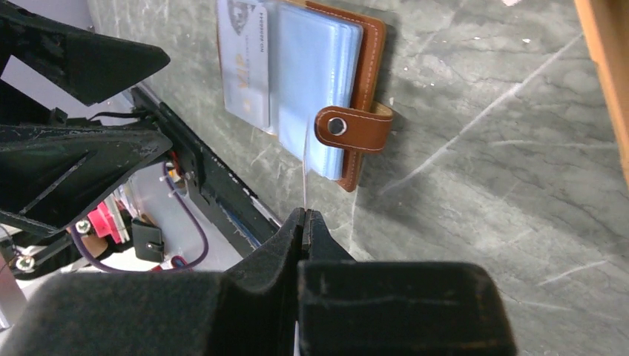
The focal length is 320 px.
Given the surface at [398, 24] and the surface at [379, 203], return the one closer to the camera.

The surface at [398, 24].

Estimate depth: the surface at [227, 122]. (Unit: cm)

31.8 centimeters.

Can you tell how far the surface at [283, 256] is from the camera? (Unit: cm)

9.0 centimeters.

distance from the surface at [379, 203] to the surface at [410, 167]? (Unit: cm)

3.8 centimeters.

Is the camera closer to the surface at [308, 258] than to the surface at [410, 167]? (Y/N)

Y.

